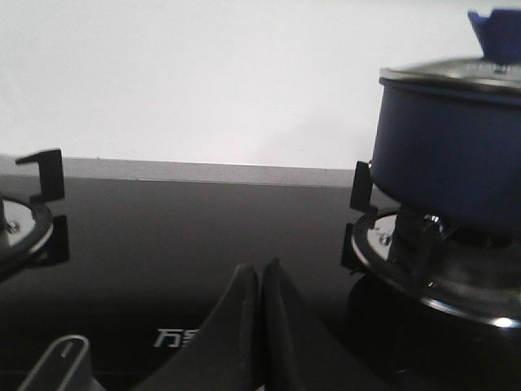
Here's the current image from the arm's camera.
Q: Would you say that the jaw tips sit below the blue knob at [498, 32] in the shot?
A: Yes.
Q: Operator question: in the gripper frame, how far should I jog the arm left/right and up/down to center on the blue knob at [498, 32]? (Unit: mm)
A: Go 163 millimeters to the right and 69 millimeters up.
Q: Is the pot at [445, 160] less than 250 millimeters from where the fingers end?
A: Yes.
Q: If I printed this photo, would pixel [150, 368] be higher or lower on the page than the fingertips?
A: Pixel [150, 368] is lower in the photo.
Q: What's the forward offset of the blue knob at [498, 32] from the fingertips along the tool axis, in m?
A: 0.191 meters forward.
